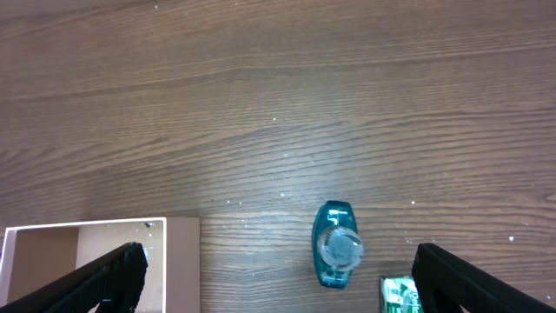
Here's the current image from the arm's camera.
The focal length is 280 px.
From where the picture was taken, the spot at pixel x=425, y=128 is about 38.9 centimeters away.
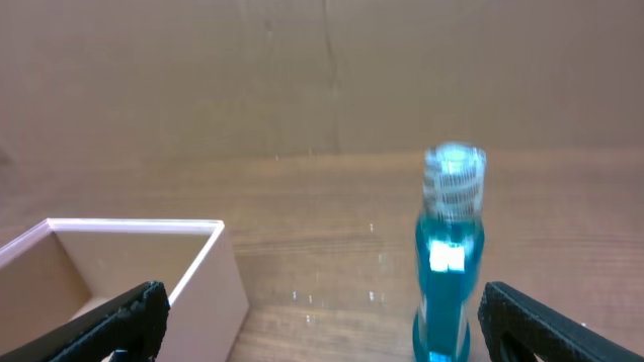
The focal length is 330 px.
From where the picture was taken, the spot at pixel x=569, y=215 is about 39.3 centimeters away.
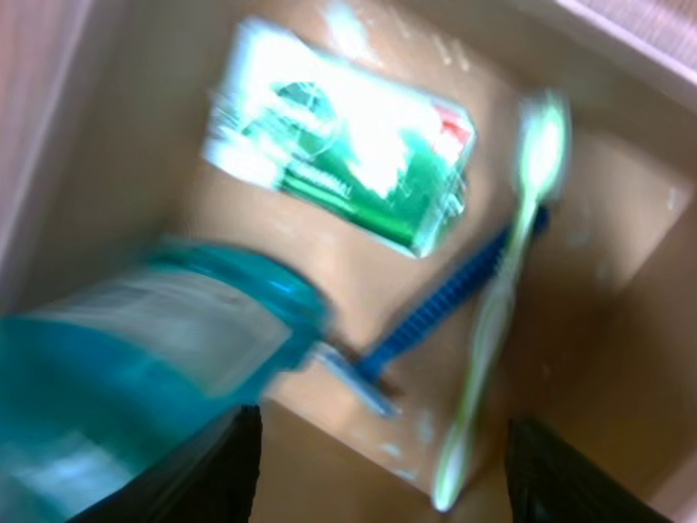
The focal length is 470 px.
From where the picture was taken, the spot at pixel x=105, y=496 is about 10.0 centimeters away.
